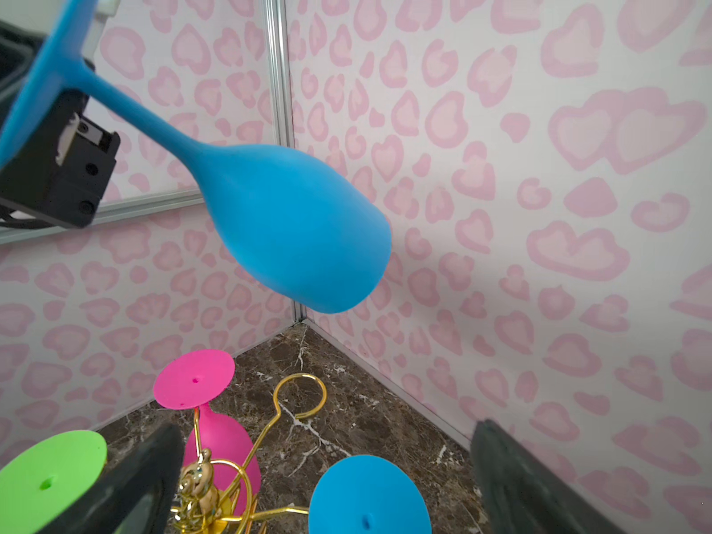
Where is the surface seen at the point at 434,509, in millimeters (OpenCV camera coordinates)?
(119, 351, 475)

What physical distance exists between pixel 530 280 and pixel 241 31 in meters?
0.69

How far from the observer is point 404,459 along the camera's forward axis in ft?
1.77

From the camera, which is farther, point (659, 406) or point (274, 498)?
point (274, 498)

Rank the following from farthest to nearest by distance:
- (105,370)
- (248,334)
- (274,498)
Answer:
(248,334)
(105,370)
(274,498)

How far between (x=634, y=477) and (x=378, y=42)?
0.69m

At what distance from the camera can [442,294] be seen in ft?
1.83

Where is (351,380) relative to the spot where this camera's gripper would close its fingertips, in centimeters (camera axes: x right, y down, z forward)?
(-0.3, 19.5, 59.7)

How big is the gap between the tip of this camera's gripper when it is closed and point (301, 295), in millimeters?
86

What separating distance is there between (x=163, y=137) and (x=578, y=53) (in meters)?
0.43

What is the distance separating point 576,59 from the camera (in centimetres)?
35.6

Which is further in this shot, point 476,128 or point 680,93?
point 476,128

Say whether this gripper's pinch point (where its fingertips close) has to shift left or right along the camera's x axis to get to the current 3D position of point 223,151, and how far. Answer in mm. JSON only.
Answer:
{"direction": "left", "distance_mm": 51}

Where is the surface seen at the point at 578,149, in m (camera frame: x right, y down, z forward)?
(0.254, -0.127, 0.376)

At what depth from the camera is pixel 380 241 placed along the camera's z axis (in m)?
0.18

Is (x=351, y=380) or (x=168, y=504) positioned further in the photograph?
(x=351, y=380)

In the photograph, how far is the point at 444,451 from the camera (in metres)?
0.56

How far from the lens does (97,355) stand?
1.891 ft

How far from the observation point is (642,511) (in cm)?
43.0

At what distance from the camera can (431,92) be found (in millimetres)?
474

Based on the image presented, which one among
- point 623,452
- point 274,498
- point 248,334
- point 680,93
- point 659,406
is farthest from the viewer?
point 248,334

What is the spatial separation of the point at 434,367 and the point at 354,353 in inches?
9.17

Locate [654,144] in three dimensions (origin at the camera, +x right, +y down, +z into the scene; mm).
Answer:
(297, -116, 335)

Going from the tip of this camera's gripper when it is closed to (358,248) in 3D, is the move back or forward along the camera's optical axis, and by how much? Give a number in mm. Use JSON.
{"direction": "forward", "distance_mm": 77}

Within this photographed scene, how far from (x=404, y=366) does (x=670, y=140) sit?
51.5 centimetres

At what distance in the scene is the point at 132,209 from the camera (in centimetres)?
52.8

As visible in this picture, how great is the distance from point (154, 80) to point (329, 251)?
0.60 meters
